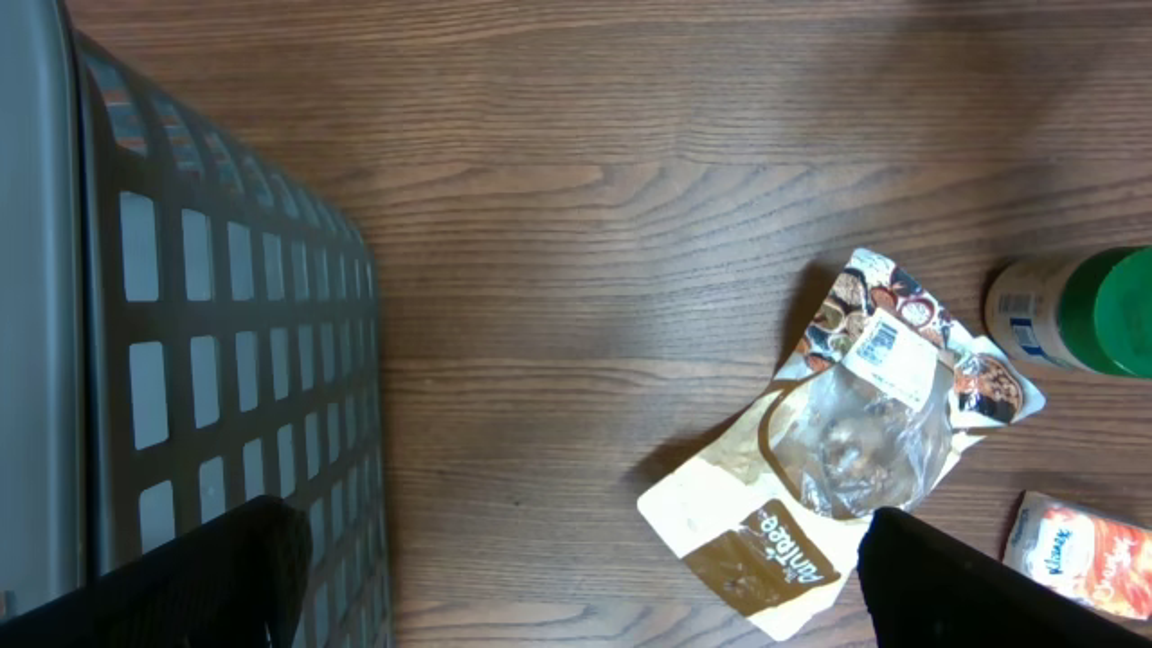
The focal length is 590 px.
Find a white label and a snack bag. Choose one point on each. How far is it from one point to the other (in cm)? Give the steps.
White label: pixel (890, 359), depth ≈ 31.9 cm
Snack bag: pixel (841, 447), depth ≈ 33.6 cm
Difference in the image plane ≈ 5.5 cm
Depth difference = 33.6 - 31.9 = 1.7 cm
Straight-line distance = √(difference in the image plane² + depth difference²) = √(5.5² + 1.7²) = 5.8 cm
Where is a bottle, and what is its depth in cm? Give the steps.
Pixel: (1070, 299)
Opposite edges: (1068, 254), (1068, 368)
Span in pixels = 368 - 254 = 114 px
Real span ≈ 6.0 cm
Depth = focal length × real span / span in pixels = 590 × 6.0 / 114 = 31.1 cm
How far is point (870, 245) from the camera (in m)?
0.36
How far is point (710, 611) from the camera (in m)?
0.38
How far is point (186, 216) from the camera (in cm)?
15.5
